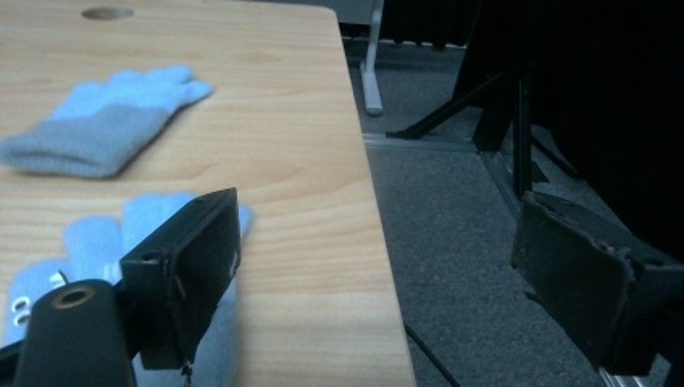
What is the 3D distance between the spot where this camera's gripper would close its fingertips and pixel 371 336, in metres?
0.054

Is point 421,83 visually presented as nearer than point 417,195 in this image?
No

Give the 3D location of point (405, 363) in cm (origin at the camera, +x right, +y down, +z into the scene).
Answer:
(2.4, 6.3, 12.8)

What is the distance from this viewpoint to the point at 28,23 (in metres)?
0.334

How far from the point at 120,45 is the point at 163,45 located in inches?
1.46

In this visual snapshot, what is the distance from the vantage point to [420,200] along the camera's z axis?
1.087 metres

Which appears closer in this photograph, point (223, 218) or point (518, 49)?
point (223, 218)

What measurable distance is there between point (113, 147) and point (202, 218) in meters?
0.138

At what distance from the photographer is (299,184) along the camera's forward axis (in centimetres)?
19.6

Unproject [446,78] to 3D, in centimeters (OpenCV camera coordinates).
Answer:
(53.9, -59.2, 180.1)

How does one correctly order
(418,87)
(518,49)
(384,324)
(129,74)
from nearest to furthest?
(384,324)
(129,74)
(518,49)
(418,87)

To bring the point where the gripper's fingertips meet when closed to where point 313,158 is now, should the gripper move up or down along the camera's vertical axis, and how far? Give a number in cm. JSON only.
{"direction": "up", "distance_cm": 2.8}

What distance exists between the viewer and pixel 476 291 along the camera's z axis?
857mm

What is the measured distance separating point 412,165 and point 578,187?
20.58 inches

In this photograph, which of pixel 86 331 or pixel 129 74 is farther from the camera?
pixel 129 74

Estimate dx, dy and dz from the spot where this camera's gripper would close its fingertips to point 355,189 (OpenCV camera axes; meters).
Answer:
(-0.001, -0.009, 0.085)

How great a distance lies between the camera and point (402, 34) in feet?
6.823

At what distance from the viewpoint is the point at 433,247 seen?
951mm

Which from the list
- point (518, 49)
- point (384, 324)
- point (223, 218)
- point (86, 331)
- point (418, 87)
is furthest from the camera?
point (418, 87)

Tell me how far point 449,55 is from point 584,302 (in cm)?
223.7

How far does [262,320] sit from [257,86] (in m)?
0.201

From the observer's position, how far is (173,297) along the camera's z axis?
6.3 cm

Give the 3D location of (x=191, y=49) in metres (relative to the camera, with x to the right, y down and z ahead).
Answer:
(-0.140, -0.134, 0.325)

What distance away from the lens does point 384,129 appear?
1.374 m

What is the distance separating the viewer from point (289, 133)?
23.4 centimetres

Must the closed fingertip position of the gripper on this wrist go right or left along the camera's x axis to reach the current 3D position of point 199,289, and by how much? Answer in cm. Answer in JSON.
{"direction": "left", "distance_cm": 3.8}

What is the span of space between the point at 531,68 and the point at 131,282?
1289 mm
